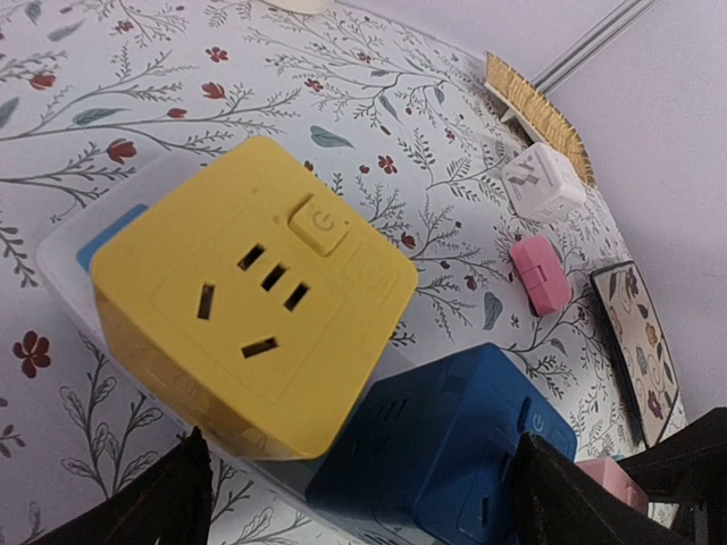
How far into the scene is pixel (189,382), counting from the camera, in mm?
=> 67 millimeters
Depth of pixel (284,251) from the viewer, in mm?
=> 83 millimeters
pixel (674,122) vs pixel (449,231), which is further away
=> pixel (674,122)
